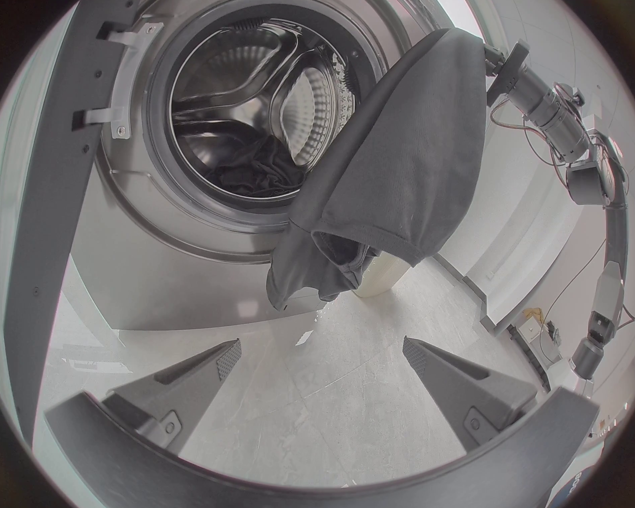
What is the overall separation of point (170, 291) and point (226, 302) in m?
0.114

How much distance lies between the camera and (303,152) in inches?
19.34

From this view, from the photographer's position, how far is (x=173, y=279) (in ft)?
0.766

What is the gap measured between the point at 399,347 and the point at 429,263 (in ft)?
5.139

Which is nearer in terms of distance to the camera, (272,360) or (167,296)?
(167,296)

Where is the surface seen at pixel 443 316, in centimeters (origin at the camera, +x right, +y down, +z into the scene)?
(81.7, 40.5, 93.9)

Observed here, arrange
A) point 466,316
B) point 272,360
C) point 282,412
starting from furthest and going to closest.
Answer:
point 466,316 → point 272,360 → point 282,412

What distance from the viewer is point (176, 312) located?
281 mm

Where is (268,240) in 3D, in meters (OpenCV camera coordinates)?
(-0.083, -0.023, 0.286)

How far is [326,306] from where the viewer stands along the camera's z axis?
61.6cm

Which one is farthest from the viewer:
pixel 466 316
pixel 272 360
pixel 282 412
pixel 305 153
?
pixel 466 316

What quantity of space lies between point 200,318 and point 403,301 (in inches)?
36.08

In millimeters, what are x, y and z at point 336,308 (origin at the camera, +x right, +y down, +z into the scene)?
(69, 202, 626)

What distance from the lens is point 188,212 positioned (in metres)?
0.192

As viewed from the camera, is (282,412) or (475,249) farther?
(475,249)

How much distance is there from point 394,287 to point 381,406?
68.7 cm

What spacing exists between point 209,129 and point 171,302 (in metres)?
0.404

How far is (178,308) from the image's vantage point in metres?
0.277

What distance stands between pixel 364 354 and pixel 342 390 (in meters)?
0.154

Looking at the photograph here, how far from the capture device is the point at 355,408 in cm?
34.8

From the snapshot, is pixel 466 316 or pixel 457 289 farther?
pixel 457 289

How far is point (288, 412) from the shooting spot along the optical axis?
0.293 metres

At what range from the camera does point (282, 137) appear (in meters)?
0.418
